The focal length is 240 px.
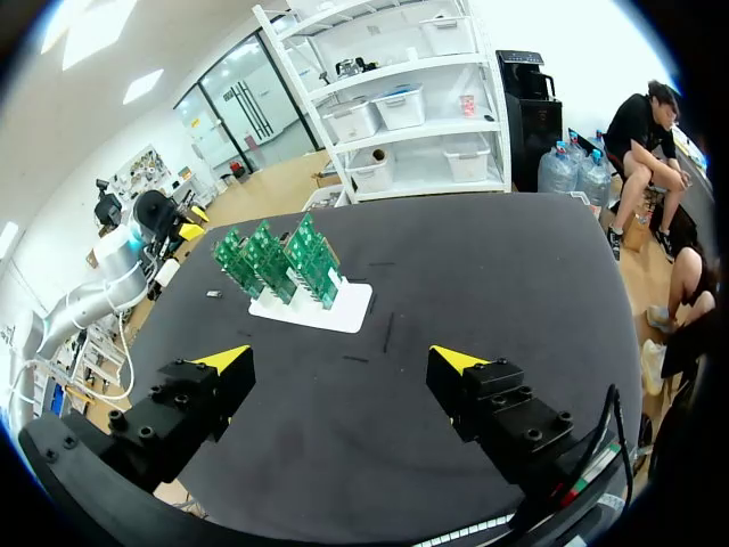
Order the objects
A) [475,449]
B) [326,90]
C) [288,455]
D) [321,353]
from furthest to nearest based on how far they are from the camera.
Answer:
1. [326,90]
2. [321,353]
3. [288,455]
4. [475,449]

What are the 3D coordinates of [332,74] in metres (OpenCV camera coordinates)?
(-0.111, -1.303, 1.267)

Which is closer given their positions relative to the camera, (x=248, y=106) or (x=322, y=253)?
(x=322, y=253)

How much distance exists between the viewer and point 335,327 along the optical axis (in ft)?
1.092

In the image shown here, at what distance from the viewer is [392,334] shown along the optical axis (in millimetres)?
294

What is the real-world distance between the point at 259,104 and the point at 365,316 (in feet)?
12.915

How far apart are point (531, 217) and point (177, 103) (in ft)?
17.266

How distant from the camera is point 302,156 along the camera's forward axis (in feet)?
11.567

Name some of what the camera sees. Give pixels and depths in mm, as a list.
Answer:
- stand (332, 311): 354 mm
- module (213, 294): 505 mm

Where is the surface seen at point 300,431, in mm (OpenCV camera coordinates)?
(-59, 206, 241)

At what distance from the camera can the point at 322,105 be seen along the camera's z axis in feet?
6.872

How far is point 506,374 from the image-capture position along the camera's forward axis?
0.206ft

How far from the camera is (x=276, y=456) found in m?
0.222

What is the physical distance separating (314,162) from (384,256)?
10.057 ft

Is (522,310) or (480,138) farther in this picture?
(480,138)

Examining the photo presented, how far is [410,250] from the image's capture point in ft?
1.242

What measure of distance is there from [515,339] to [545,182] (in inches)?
55.43

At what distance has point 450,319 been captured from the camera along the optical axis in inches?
10.83
